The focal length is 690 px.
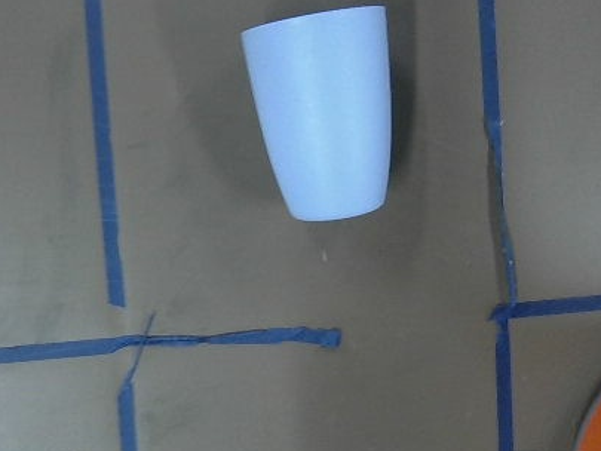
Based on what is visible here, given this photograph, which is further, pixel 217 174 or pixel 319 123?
pixel 217 174

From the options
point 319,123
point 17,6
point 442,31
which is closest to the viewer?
point 319,123

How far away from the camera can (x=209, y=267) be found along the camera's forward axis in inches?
16.59

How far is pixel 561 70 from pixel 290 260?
0.676 ft

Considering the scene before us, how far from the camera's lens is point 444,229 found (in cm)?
43.9

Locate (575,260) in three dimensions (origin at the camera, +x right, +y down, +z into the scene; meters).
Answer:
(0.173, 0.022, 0.451)

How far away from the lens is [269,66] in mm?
360

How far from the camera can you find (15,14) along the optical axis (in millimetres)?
393

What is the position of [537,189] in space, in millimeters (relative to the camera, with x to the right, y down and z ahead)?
(148, -23, 444)

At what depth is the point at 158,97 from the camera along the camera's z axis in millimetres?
409

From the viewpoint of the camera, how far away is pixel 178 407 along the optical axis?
1.396 ft

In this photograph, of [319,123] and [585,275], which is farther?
[585,275]

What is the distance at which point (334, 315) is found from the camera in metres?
0.434

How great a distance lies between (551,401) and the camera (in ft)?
1.499

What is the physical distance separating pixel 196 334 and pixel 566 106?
27.1 centimetres

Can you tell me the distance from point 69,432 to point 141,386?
0.054m

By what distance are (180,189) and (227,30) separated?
0.100m

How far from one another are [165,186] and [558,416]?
29.2cm

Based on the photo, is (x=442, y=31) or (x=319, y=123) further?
(x=442, y=31)

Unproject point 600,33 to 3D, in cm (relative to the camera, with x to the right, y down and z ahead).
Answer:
(18.6, -12.0, 44.1)

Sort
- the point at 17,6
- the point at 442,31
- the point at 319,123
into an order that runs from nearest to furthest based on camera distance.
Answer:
the point at 319,123 → the point at 17,6 → the point at 442,31

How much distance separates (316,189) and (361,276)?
87 millimetres

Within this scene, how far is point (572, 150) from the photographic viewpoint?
0.445 metres
